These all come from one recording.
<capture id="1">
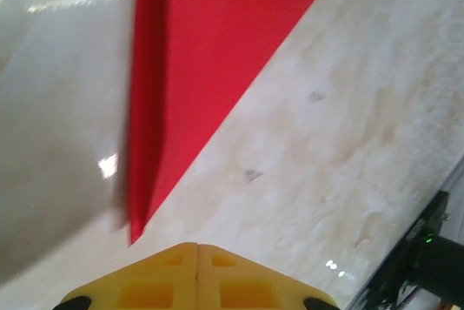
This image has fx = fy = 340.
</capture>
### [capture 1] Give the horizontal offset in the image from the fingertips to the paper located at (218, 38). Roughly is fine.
Right 7 millimetres

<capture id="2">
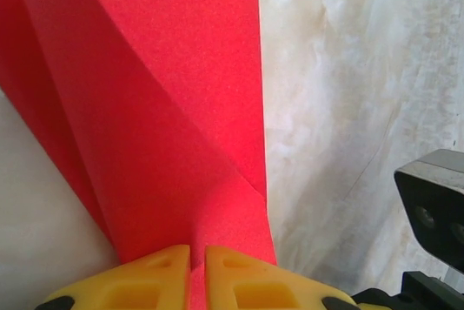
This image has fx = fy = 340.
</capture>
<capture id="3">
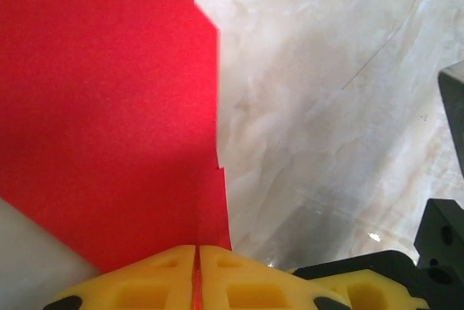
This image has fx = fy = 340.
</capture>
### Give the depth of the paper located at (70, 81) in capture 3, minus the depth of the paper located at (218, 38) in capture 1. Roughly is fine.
-53 millimetres

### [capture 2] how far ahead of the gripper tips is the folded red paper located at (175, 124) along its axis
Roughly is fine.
Approx. 6 millimetres

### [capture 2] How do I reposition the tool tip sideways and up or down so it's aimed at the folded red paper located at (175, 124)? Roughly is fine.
Left 6 millimetres / up 38 millimetres

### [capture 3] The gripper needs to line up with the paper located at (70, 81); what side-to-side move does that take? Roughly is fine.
Left 23 millimetres

